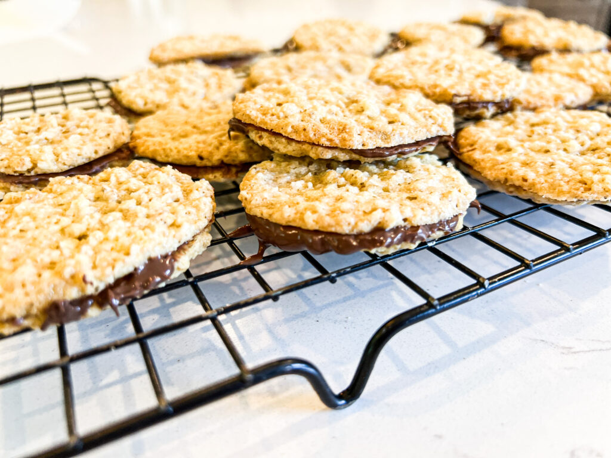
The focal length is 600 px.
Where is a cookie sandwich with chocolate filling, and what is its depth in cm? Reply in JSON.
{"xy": [351, 204], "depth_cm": 17.5}
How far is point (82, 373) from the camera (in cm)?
17.3
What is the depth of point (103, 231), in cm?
16.5
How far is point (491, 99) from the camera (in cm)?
23.4
